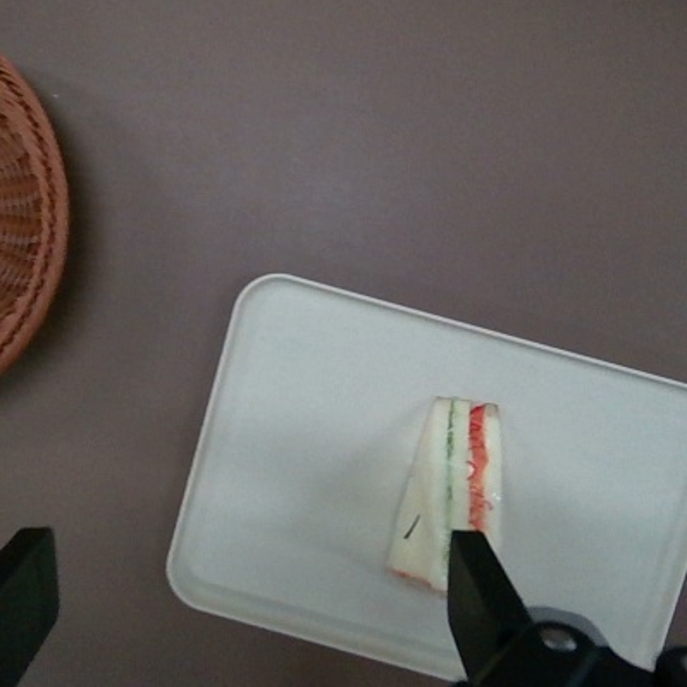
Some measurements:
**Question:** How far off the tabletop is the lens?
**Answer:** 506 mm

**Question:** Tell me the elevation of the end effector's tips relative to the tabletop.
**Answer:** 345 mm

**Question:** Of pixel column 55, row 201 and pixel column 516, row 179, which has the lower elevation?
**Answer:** Pixel column 516, row 179

